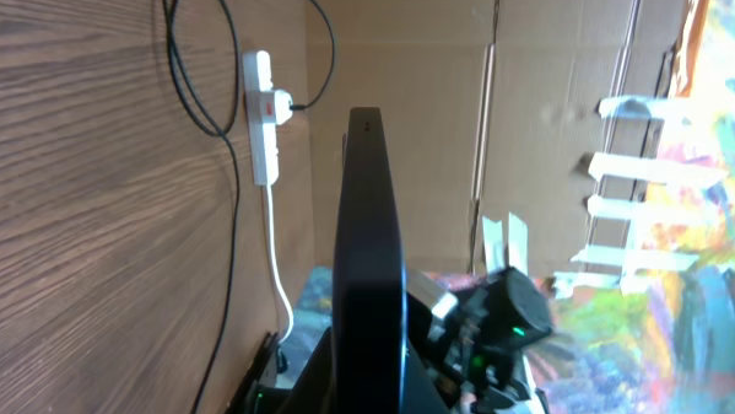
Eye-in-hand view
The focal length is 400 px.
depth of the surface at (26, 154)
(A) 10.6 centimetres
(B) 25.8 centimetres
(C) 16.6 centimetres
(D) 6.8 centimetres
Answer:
B
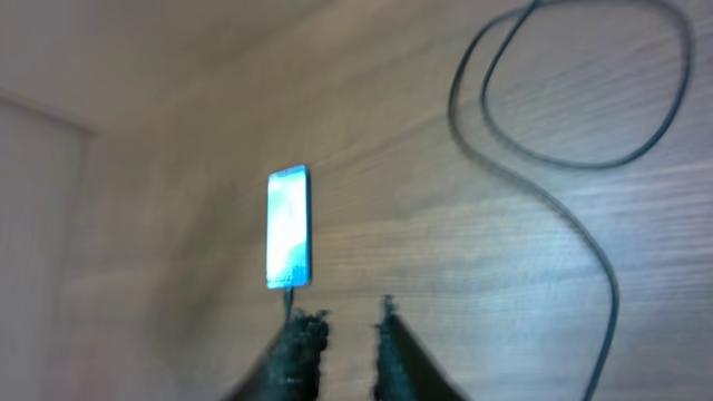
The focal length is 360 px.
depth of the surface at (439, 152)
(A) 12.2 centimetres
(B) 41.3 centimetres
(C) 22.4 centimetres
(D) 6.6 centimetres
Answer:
B
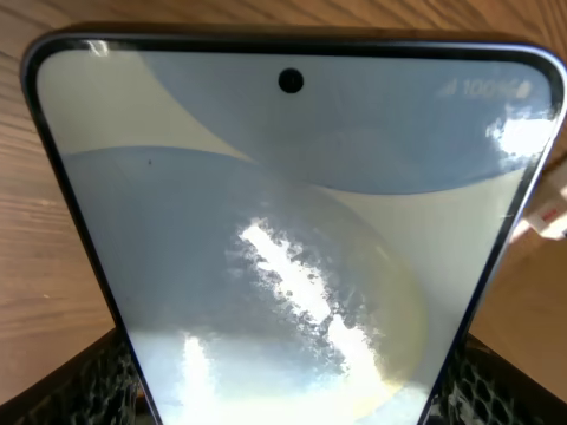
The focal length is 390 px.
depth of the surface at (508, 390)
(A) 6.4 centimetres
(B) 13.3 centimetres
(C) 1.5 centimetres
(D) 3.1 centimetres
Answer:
A
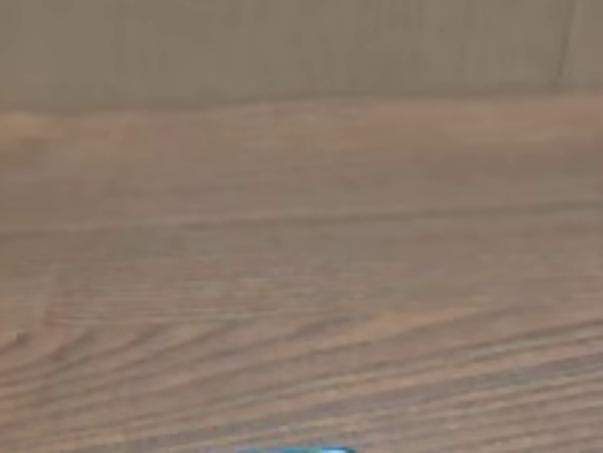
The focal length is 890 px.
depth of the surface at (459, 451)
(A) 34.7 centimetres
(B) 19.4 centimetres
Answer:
A
